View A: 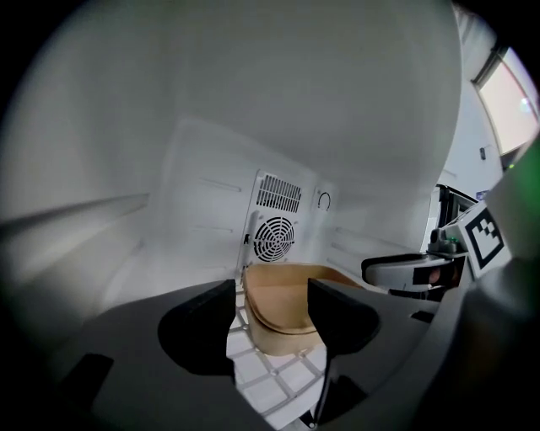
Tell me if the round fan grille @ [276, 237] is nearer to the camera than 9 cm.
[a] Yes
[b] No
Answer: b
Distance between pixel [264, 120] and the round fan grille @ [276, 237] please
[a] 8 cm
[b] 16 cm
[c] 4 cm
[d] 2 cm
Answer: b
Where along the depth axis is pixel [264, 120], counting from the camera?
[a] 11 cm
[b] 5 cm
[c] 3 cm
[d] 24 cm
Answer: a
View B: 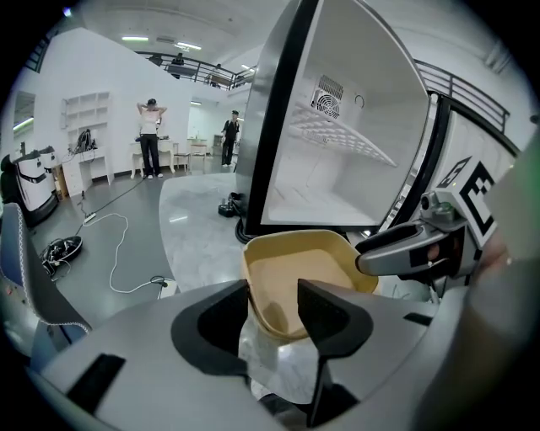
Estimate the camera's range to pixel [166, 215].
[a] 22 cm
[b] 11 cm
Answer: a
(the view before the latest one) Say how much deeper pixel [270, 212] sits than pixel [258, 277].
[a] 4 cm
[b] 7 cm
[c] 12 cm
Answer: b
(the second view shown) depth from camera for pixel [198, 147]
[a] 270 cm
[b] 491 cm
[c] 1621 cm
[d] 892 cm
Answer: a
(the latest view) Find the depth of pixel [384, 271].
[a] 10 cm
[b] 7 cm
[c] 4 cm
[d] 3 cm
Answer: a
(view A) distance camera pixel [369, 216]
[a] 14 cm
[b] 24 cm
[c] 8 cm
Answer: b
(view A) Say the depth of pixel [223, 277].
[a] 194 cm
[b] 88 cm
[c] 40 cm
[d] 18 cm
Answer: d
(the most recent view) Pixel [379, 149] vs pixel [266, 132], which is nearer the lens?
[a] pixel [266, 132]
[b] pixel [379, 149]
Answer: a
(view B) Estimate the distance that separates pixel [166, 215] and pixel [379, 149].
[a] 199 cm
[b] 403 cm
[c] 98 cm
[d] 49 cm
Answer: d
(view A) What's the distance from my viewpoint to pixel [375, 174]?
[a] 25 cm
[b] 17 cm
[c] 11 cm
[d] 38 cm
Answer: b
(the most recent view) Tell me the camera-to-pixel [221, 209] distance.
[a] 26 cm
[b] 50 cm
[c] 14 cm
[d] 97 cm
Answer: a
